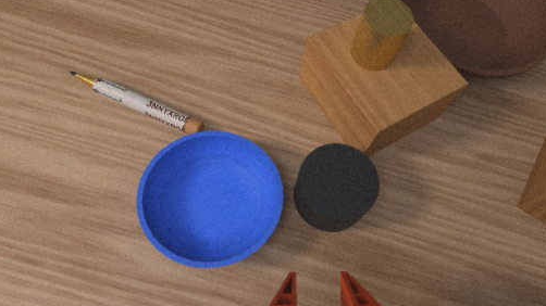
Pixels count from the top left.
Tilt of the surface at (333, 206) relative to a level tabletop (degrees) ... 0
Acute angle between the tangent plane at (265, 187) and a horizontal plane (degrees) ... 51
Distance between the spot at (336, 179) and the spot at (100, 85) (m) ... 0.159
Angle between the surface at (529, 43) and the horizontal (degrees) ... 47
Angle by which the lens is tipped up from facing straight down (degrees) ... 25
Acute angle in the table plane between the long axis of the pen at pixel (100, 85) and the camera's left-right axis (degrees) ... 25
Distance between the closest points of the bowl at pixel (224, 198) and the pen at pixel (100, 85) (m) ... 0.011
